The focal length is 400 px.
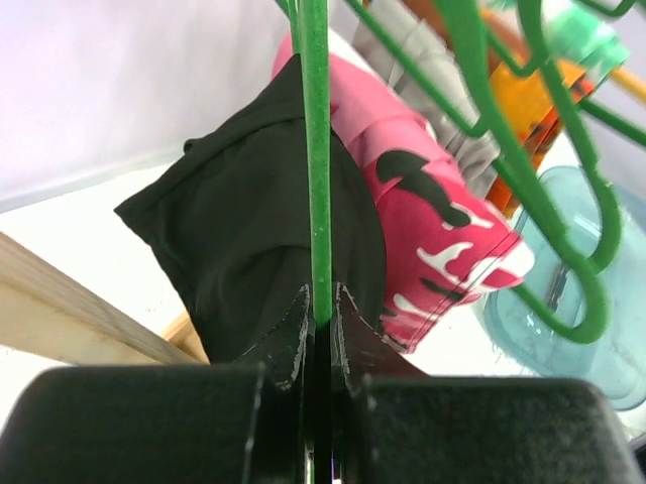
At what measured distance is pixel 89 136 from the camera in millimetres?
613

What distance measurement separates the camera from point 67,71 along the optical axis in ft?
1.682

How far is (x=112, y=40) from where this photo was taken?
504 mm

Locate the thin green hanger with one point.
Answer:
[320, 151]

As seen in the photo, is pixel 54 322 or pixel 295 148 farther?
pixel 295 148

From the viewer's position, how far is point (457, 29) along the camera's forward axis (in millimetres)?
199

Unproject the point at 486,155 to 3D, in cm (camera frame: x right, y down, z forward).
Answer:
(12.1, -6.8, 30.4)

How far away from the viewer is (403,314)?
0.339 m

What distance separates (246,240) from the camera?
0.706 ft

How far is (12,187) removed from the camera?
63.1cm

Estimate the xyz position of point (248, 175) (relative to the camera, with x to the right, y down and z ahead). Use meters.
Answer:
(-0.047, -0.039, 0.230)

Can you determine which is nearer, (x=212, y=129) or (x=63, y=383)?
(x=63, y=383)

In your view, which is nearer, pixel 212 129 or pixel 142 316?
pixel 142 316

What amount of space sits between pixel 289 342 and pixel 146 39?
1.882 ft

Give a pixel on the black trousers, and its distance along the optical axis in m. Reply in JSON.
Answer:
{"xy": [253, 232], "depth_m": 0.215}

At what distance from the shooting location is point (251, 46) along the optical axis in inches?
23.87

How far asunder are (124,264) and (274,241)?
0.501 meters

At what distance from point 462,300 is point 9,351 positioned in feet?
2.016

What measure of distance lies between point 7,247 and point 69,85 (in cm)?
53.0
